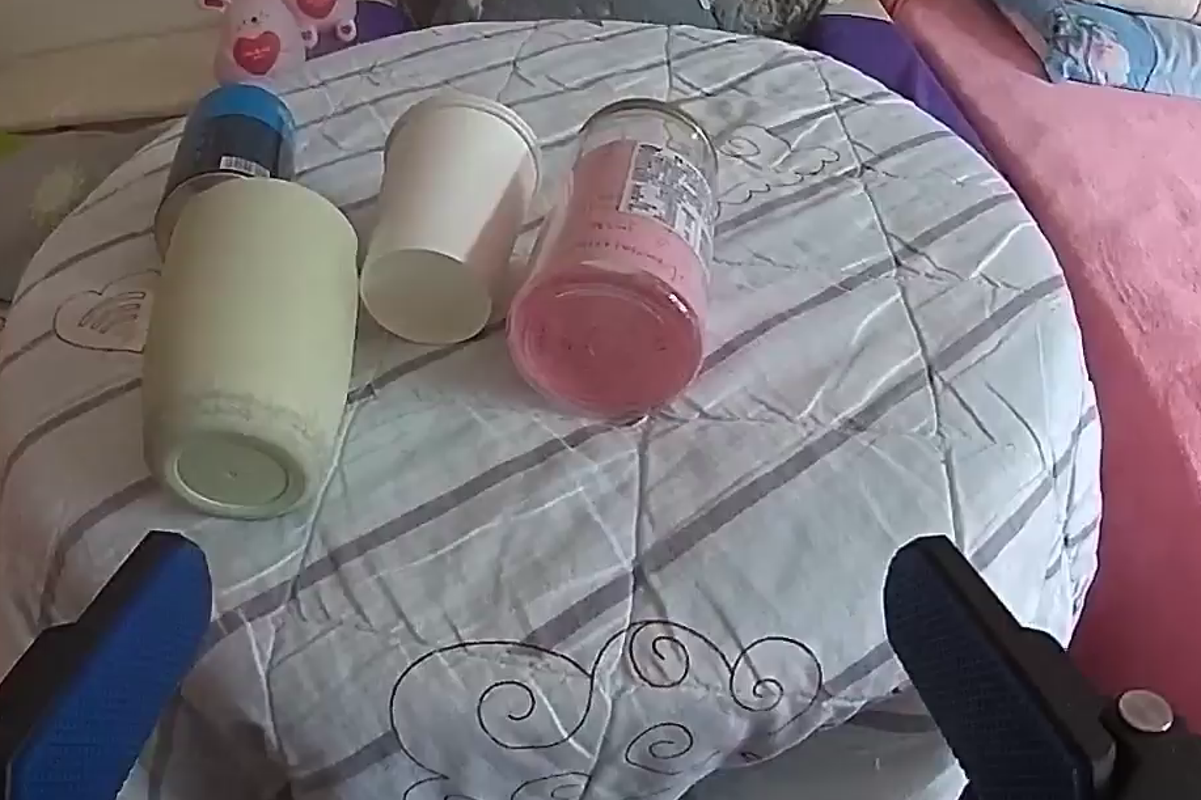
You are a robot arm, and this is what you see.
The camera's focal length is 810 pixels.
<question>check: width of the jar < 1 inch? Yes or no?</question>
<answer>no</answer>
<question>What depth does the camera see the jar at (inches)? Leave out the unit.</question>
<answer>10</answer>
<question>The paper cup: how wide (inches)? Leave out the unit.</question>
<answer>2</answer>
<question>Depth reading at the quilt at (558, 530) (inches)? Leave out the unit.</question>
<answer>10</answer>
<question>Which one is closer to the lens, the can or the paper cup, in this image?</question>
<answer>paper cup</answer>
